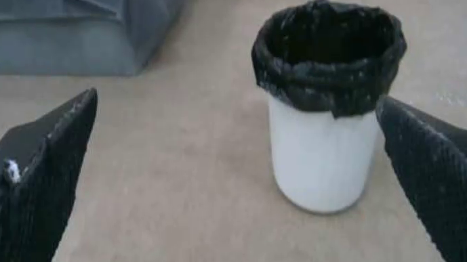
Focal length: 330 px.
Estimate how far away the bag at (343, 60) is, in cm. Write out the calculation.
True size ~ 24.0 cm
Edges: (255, 42), (397, 71)
Size in pixels = sqrt((397 - 255)**2 + (71 - 42)**2) = 145 px
Distance from the camera = focal length * true size / size in pixels = 330 * 24.0 / 145 = 54.6 cm
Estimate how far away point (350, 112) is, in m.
0.54
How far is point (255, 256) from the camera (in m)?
0.62
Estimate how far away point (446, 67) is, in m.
0.94
